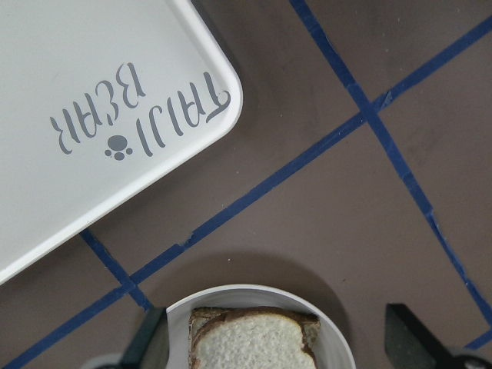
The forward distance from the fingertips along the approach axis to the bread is 4.9 inches.
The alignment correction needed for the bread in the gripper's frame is 0.0 inches left and 3.1 inches down.
